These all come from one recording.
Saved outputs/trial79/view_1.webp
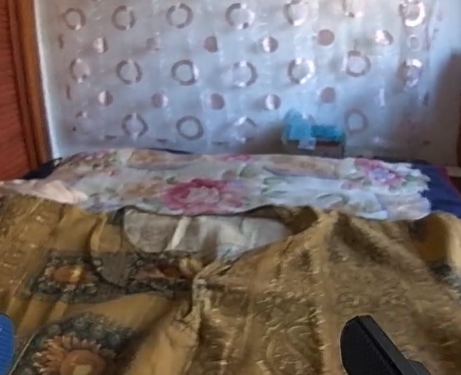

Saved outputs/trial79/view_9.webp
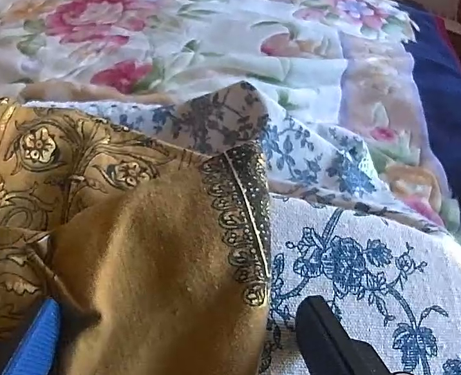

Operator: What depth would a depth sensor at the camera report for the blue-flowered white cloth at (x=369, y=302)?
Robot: Approximately 0.126 m
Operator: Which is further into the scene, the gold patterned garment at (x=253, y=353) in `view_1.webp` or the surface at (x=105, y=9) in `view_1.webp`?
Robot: The surface at (x=105, y=9) in `view_1.webp`
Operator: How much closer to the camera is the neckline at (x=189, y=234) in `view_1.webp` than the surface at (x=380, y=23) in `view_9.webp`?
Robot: 0.456 m
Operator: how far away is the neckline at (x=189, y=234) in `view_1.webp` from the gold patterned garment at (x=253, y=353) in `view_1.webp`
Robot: Approximately 0.190 m
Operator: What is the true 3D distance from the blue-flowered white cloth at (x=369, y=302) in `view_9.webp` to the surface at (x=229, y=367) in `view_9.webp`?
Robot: Approximately 0.057 m
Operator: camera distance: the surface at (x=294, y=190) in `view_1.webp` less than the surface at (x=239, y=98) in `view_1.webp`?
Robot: Yes
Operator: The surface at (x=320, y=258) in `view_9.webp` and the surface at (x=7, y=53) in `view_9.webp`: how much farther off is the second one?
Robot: Approximately 0.543 m
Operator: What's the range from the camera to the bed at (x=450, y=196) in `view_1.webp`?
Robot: Approximately 1.190 m
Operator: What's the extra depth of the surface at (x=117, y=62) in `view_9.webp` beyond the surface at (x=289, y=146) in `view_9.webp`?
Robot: Approximately 0.264 m
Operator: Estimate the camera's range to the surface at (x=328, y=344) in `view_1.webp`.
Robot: Approximately 0.278 m
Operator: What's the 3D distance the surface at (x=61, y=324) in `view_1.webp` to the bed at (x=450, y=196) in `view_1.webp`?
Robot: Approximately 1.270 m
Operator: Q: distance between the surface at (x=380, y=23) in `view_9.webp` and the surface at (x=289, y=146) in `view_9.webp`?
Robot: Approximately 0.692 m
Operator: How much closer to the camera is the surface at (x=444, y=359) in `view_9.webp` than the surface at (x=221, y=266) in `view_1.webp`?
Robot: 0.245 m
